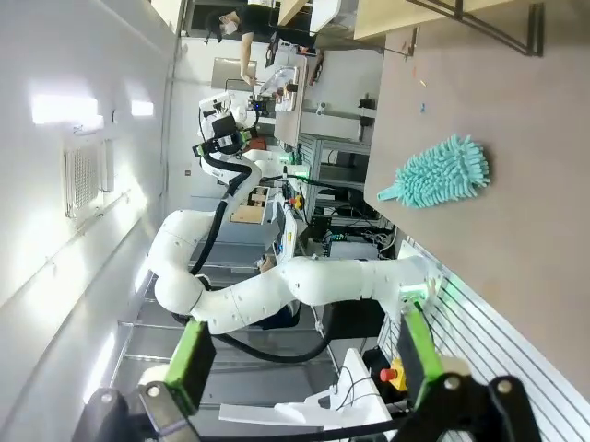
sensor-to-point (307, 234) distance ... 283 centimetres
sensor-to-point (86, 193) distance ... 267 centimetres
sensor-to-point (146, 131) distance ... 445 centimetres
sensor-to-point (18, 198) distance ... 162 centimetres
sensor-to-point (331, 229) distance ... 283 centimetres
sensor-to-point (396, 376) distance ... 88 centimetres
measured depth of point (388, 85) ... 86 centimetres
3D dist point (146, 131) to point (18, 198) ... 311 centimetres
